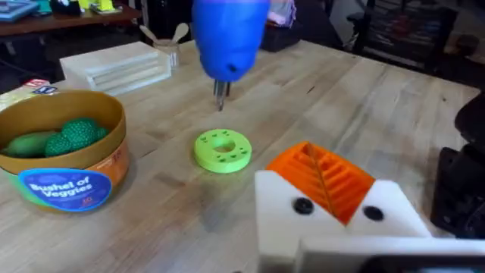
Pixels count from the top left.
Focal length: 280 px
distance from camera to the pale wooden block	54.5 centimetres
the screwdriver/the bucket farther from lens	The bucket
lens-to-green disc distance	43.3 centimetres
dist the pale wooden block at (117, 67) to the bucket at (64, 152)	31.9 centimetres
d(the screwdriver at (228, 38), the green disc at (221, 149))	28.7 centimetres
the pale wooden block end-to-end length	22.1 centimetres
